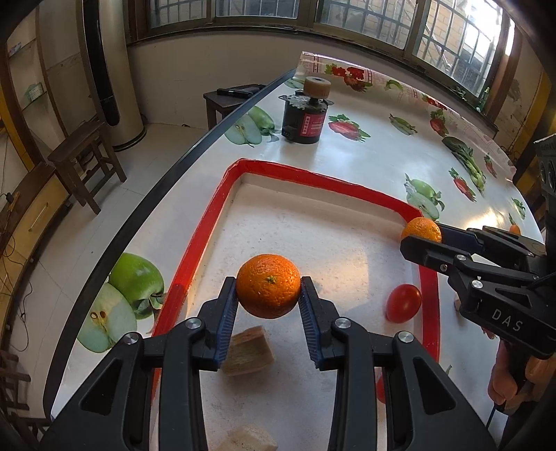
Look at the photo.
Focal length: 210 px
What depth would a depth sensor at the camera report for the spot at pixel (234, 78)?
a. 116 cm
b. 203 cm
a
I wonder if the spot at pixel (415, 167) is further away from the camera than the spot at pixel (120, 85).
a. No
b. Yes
a
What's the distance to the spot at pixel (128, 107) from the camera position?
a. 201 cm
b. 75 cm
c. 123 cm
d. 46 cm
c
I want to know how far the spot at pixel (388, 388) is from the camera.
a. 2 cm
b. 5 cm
b
